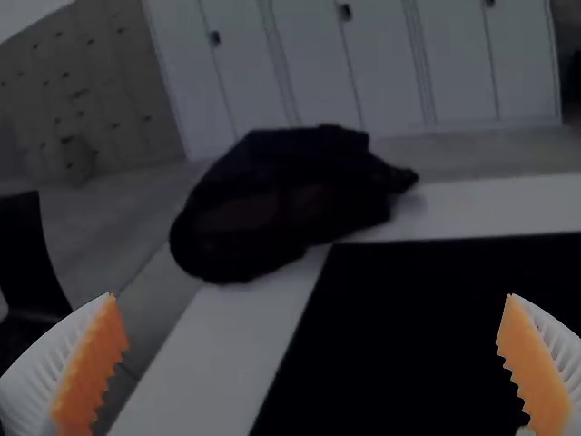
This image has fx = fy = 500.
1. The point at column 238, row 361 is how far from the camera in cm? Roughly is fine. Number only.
65
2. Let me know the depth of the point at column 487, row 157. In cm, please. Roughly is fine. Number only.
283
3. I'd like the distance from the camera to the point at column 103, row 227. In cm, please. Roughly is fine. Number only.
311
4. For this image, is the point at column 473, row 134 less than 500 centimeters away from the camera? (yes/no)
Yes.
